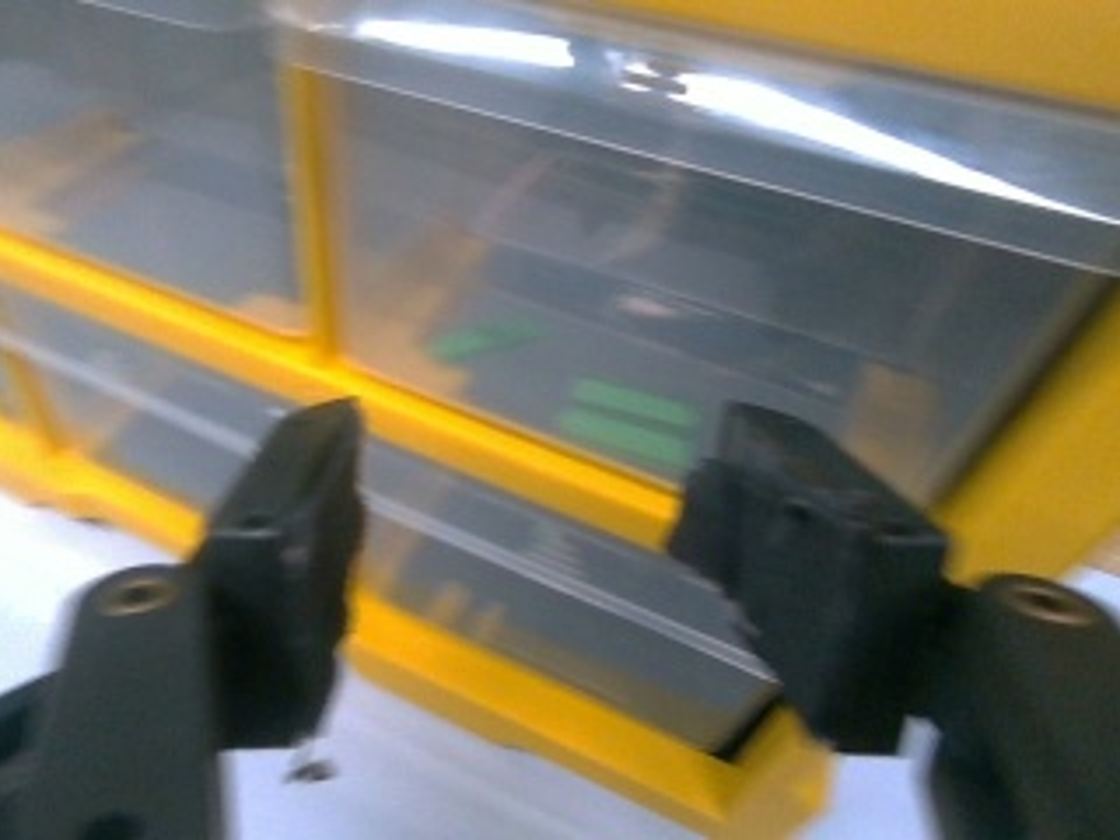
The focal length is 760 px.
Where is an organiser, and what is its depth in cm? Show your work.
Pixel: (670, 222)
Endpoints: (334, 188), (1069, 335)
Size in pixels = √((1069 − 334)² + (335 − 188)²) = 750 px
True size ≈ 11.4 cm
Distance = focal length × true size / size in pixels = 760 × 11.4 / 750 = 11.6 cm
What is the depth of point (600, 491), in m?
0.149
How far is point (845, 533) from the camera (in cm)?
7.1
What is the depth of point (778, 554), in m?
0.083
